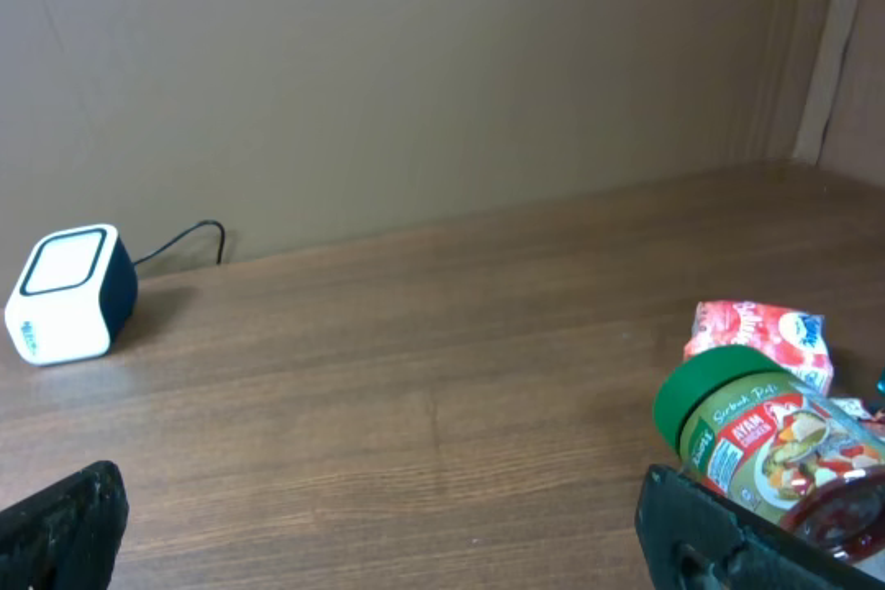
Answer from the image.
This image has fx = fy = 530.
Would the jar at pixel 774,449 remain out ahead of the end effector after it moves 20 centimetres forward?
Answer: nope
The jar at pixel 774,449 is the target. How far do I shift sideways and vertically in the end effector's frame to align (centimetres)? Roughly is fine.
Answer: 16 to the right / 7 down
